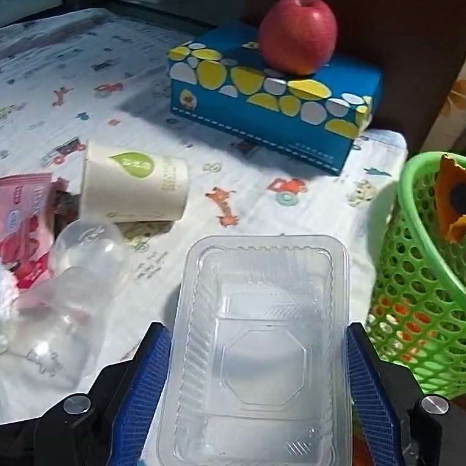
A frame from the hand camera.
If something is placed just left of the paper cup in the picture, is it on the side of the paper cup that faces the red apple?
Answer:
no
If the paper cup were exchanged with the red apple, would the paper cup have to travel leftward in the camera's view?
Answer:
no
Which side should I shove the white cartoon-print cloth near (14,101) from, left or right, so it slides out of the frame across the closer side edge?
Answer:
right
